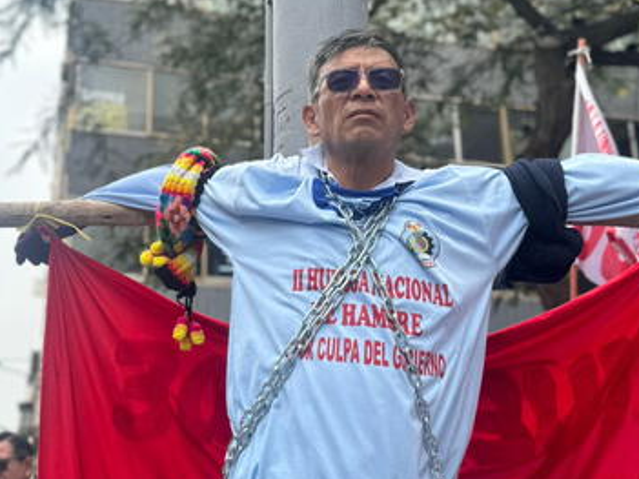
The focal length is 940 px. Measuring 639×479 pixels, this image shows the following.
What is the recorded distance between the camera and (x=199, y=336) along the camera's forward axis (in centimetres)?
233

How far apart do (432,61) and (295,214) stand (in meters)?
13.7

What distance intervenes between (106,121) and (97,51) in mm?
3841

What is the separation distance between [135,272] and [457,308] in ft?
32.8

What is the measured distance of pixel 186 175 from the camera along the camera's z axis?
2.21 metres

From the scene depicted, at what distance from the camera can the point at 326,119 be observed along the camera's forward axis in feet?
7.04

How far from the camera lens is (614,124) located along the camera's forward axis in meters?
17.9

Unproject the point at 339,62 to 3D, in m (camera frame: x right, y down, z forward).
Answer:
(0.05, -0.40, 2.15)

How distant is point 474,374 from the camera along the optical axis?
2.07 metres

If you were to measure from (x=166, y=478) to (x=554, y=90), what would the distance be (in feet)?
26.8

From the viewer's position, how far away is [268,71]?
295 centimetres

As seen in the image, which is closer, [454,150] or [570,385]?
[570,385]

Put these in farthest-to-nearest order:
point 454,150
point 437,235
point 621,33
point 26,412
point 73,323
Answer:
point 26,412, point 454,150, point 621,33, point 73,323, point 437,235

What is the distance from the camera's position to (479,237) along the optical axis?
2.10m

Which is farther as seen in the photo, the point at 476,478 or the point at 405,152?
the point at 405,152

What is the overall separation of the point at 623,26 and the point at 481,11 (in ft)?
5.62

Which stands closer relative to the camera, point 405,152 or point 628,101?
point 405,152

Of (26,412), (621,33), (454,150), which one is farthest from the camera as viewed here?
(26,412)

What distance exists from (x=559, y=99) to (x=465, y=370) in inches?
324

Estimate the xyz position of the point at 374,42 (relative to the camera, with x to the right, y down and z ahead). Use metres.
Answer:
(0.13, -0.46, 2.19)

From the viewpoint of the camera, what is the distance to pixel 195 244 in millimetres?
2292

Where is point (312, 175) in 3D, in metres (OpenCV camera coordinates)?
(-0.02, -0.15, 2.15)

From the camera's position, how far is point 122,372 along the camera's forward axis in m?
2.54
